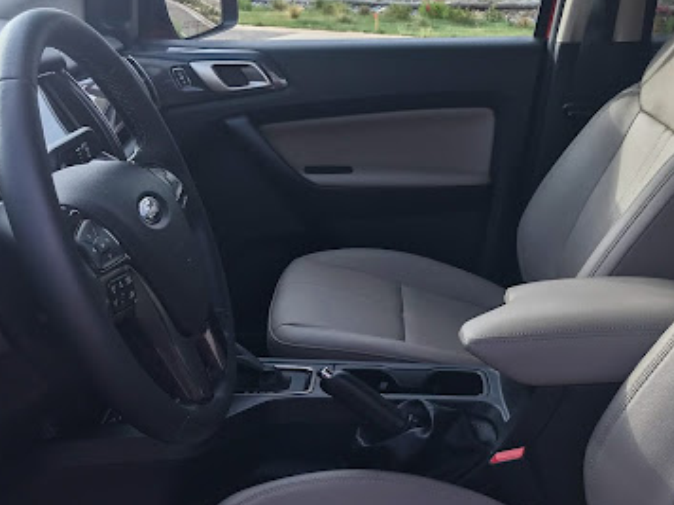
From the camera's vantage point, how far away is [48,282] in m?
1.31

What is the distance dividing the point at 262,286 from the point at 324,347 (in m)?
0.78

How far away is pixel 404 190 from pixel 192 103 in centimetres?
56

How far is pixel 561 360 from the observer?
1674 mm

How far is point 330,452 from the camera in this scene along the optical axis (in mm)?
1887

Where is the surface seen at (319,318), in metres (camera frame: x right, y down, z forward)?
(-0.03, 0.13, 2.30)

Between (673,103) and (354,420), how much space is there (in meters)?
0.93

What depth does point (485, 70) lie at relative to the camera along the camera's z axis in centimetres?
293

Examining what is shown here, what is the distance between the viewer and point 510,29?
9.84 ft

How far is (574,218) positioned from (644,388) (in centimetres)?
97

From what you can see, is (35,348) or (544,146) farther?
(544,146)

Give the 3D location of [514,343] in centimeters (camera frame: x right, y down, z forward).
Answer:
(25, 13, 168)

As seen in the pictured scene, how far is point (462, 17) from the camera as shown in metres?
3.00

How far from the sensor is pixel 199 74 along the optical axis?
289 centimetres

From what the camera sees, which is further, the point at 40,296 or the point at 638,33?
the point at 638,33

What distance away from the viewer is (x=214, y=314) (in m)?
1.73

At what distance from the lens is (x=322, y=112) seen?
2962 millimetres

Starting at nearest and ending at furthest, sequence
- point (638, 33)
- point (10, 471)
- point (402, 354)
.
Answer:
point (10, 471) < point (402, 354) < point (638, 33)

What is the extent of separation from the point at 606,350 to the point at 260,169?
144 centimetres

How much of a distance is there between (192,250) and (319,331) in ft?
2.13

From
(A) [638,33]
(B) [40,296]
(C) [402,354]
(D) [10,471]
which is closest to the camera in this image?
(B) [40,296]

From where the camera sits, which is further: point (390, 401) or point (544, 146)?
point (544, 146)

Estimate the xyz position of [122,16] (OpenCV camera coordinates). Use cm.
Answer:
(-50, -55, 280)
